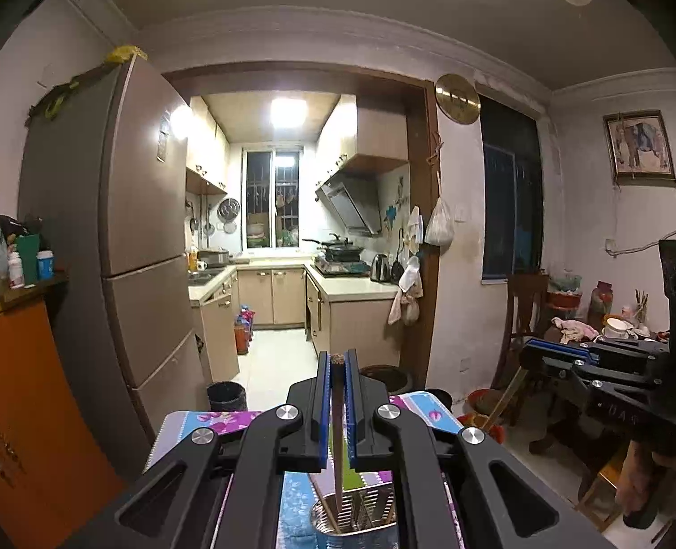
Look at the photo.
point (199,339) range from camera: 1.57 metres
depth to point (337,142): 2.11 metres
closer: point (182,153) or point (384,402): Point (384,402)
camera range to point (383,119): 1.60 metres
